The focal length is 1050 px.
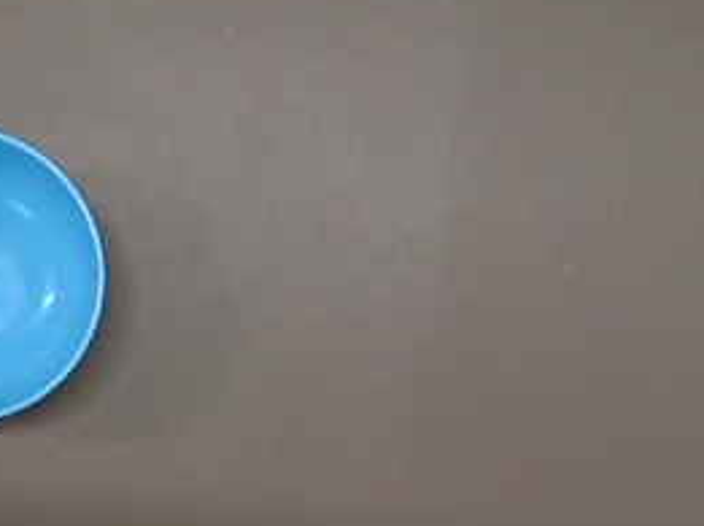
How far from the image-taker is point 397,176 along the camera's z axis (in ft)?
1.78

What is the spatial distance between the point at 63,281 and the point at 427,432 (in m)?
0.20

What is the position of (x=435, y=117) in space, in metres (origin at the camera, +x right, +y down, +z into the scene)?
(0.039, -0.071, 0.547)

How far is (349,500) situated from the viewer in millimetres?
531

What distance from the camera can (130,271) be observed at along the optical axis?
1.710 feet

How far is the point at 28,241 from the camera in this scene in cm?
49.9

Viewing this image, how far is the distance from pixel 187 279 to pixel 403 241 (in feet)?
0.36

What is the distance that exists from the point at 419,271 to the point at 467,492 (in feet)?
0.38

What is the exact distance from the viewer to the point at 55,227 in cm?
49.3

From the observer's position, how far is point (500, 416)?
54.5cm

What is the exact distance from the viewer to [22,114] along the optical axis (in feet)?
1.70

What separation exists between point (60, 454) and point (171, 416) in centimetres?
6.0

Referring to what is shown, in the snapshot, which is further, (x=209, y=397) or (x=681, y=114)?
(x=681, y=114)

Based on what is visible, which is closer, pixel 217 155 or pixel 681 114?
pixel 217 155

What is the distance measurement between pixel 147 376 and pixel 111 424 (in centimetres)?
3.1

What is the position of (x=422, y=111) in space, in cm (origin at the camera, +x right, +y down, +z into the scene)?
(3.3, -7.3, 54.7)

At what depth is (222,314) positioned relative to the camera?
527 mm

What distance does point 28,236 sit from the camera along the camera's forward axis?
1.637 feet

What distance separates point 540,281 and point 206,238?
0.17m

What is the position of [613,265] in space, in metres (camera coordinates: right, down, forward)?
(0.130, 0.003, 0.557)
